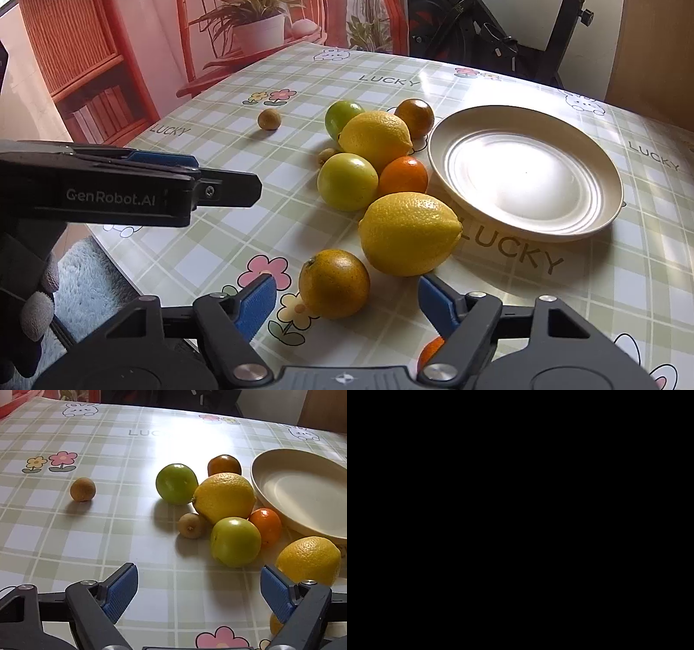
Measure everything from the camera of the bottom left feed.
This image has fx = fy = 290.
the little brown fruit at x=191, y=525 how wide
1.1 inches
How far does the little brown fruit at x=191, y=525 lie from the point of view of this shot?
Roughly 10.6 inches.
